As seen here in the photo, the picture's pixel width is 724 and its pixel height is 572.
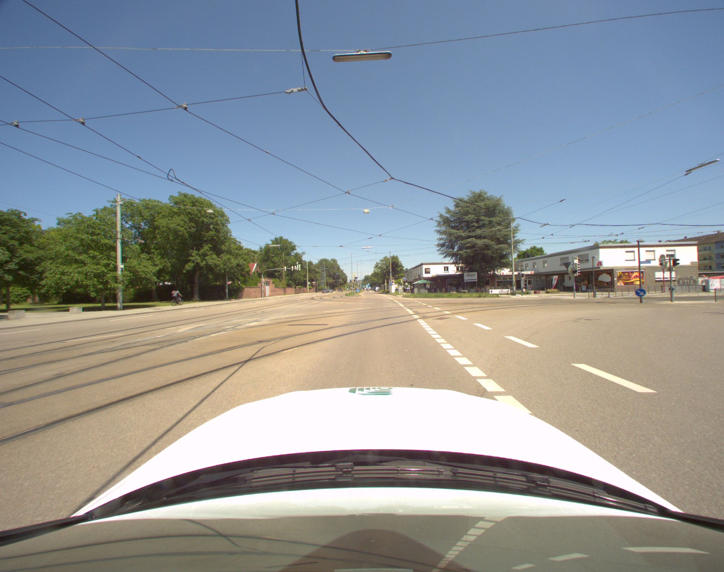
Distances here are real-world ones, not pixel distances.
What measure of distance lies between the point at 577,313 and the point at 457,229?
121ft

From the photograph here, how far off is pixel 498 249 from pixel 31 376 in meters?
48.2

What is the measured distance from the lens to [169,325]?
12.8m

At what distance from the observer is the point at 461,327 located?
10.1 metres

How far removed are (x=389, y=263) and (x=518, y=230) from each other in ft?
117

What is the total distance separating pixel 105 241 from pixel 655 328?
35419 millimetres

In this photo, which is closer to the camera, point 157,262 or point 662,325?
point 662,325

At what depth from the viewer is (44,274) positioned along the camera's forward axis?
84.4 feet

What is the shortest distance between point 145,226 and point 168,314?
85.6 ft

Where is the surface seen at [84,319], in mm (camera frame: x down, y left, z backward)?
(2147, 17403, -16697)

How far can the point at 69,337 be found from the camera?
9.80m

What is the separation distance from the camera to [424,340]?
306 inches

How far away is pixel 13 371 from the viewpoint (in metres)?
5.60

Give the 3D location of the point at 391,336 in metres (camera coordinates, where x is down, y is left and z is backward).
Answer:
(1.63, -0.79, -8.63)

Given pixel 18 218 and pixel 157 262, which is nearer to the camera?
pixel 18 218

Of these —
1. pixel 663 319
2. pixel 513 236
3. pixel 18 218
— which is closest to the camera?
pixel 663 319

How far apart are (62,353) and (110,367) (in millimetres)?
3129

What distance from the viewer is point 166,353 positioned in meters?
6.72

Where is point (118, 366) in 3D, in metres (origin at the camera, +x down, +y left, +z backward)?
(1.69, 5.20, -5.66)

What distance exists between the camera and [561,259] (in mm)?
47736

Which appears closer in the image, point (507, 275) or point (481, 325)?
point (481, 325)

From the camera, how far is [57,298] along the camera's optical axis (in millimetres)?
35822

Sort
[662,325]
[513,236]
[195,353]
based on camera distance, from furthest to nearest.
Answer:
[513,236]
[662,325]
[195,353]
